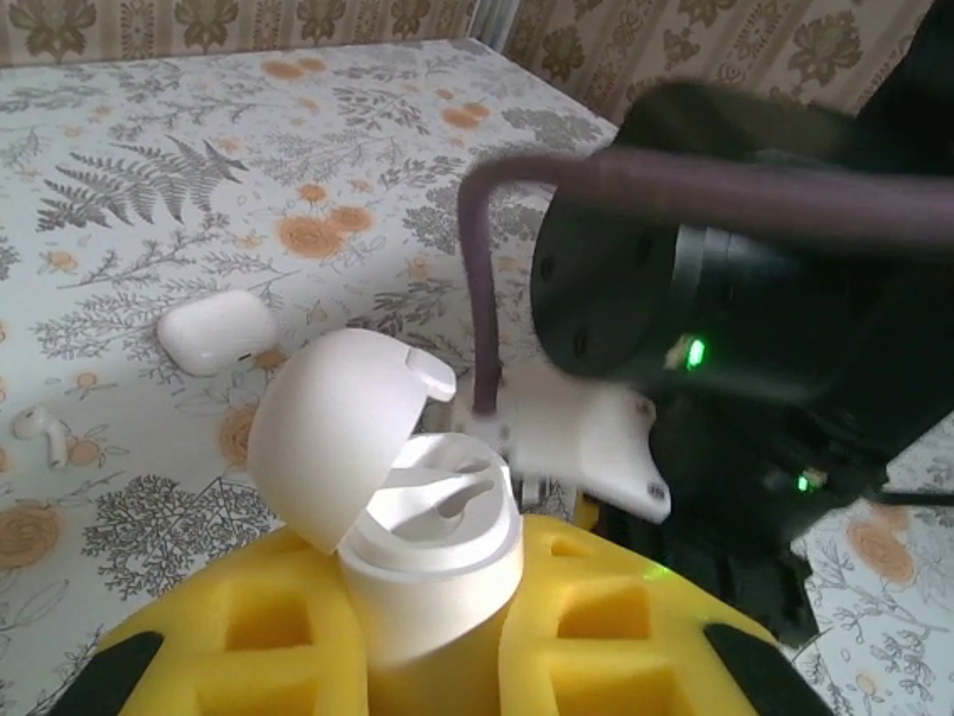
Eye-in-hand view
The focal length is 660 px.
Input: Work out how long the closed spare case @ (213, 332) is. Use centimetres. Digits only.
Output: 5.8
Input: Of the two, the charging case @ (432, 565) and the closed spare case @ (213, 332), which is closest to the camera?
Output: charging case
